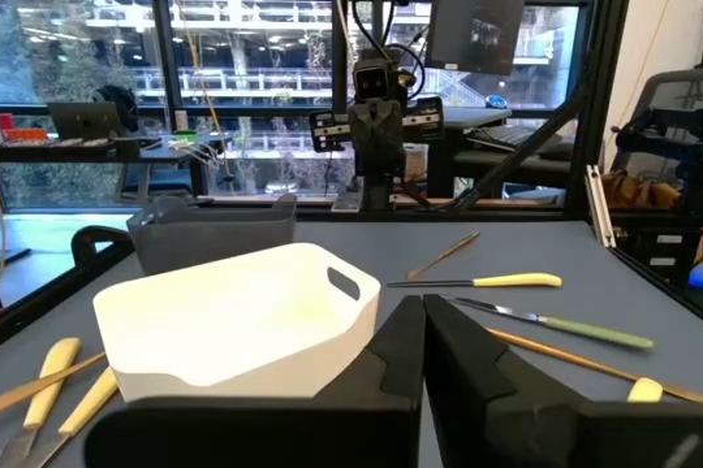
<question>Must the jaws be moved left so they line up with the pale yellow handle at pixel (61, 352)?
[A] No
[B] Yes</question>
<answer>B</answer>
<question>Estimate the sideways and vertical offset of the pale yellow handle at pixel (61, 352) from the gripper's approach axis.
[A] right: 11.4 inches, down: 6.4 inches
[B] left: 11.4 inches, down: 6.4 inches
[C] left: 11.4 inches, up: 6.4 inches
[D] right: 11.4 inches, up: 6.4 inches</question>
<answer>B</answer>
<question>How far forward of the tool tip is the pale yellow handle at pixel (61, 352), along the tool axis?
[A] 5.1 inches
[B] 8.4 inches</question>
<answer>B</answer>
